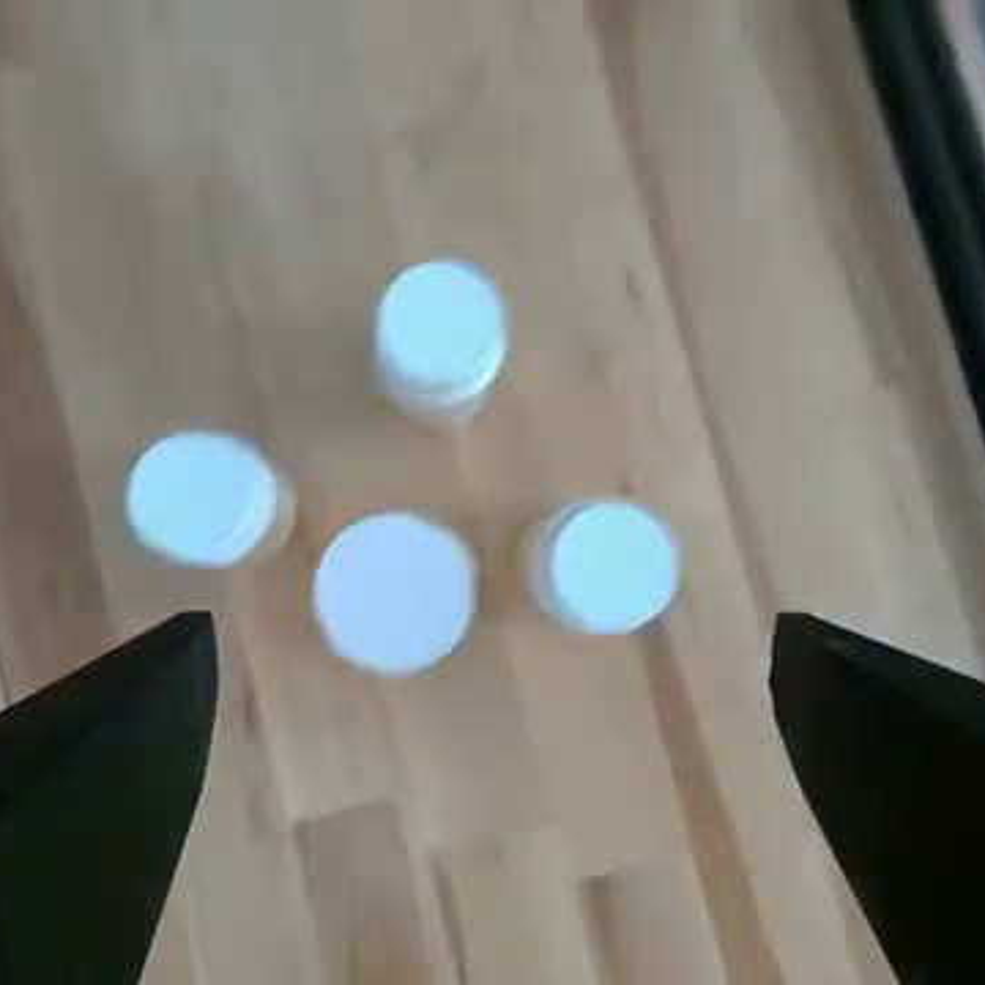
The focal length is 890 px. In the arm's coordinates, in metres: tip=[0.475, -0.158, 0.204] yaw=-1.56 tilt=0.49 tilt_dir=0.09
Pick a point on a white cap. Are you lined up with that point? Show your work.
White cap: at (392, 592)
Spot straight below the gripper: (476, 623)
Error right in the image: about -0.025 m
Error up in the image: about 0.009 m
Image right, in the arm's axes = (cos(yaw), sin(yaw)) = (cos(-1.56), sin(-1.56)) = (0.011, -1.000)
Image up, in the arm's axes = (-sin(yaw), cos(yaw)) = (1.000, 0.011)
Move = error right * image right + error up * image up = -0.025 * (0.011, -1.000) + 0.009 * (1.000, 0.011) = (0.009, 0.025) m
Goal = tip + move = (0.475, -0.158) + (0.009, 0.025) = (0.484, -0.133) m
Length of the move = sqrt(0.009^2 + 0.025^2) = 0.027 m
Lined up (within 0.02 m)? 0.027 >= 0.02, so no
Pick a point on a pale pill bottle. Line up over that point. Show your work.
Pale pill bottle: at (441, 310)
Spot straight below the gripper: (476, 623)
Error right in the image: about -0.011 m
Error up in the image: about 0.087 m
Image right, in the arm's axes = (cos(yaw), sin(yaw)) = (cos(-1.56), sin(-1.56)) = (0.011, -1.000)
Image up, in the arm's axes = (-sin(yaw), cos(yaw)) = (1.000, 0.011)
Move = error right * image right + error up * image up = -0.011 * (0.011, -1.000) + 0.087 * (1.000, 0.011) = (0.087, 0.012) m
Goal = tip + move = (0.475, -0.158) + (0.087, 0.012) = (0.562, -0.146) m
Length of the move = sqrt(0.087^2 + 0.012^2) = 0.088 m
Lined up before the move (within 0.02 m)? 0.088 >= 0.02, so no
